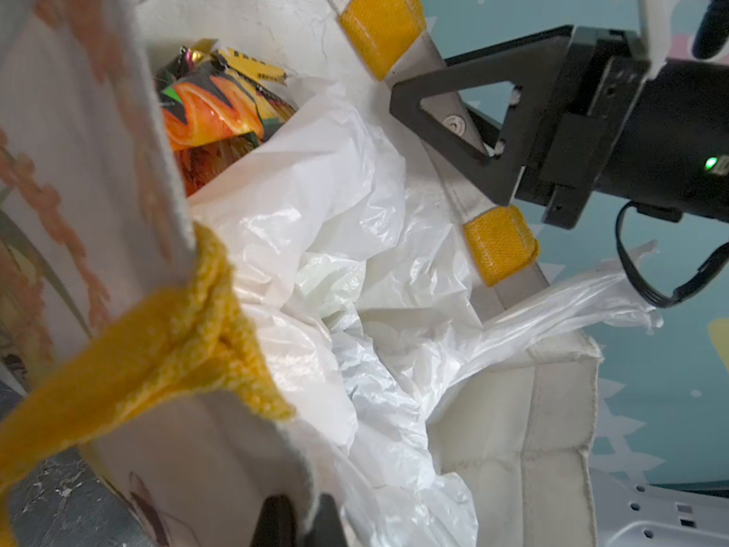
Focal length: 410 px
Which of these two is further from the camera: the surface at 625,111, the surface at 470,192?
the surface at 470,192
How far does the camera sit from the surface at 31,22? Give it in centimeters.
approximately 6.1 centimetres
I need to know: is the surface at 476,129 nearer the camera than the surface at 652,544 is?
yes
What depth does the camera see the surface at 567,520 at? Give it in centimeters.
approximately 24.5 centimetres
